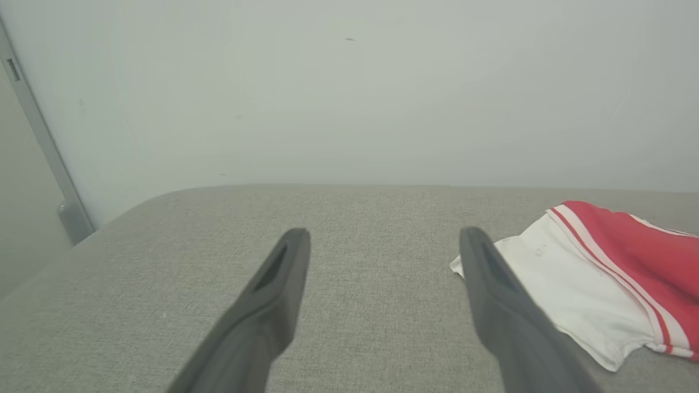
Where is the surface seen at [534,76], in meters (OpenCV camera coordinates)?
(0.284, -0.186, 0.559)

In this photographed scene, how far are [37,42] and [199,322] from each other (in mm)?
704

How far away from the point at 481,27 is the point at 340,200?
1.115 feet

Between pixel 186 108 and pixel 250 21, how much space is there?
201 mm

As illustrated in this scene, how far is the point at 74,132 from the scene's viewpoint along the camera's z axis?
787 millimetres

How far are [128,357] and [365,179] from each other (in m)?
0.486

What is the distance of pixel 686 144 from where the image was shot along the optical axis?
549mm

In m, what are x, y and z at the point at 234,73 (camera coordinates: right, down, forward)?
(-0.189, -0.204, 0.663)

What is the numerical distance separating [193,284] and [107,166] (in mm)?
611

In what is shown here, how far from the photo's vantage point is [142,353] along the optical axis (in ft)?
0.881

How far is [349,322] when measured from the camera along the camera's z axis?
265mm

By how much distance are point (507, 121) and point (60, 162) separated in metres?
0.868

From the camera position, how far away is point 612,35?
0.511m

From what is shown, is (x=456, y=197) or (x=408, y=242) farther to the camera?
(x=456, y=197)

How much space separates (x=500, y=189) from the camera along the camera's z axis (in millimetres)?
445

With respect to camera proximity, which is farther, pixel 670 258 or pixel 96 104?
pixel 96 104

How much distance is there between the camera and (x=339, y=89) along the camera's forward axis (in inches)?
24.99

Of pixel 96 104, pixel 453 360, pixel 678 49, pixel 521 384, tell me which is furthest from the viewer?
pixel 96 104

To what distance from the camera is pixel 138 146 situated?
0.771 metres

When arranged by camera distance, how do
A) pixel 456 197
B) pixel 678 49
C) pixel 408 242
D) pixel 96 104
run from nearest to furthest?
1. pixel 408 242
2. pixel 456 197
3. pixel 678 49
4. pixel 96 104

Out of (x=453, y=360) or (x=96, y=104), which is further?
(x=96, y=104)

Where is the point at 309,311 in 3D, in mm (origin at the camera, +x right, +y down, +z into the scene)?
(-30, 85, 281)

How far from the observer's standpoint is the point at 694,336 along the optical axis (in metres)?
0.196
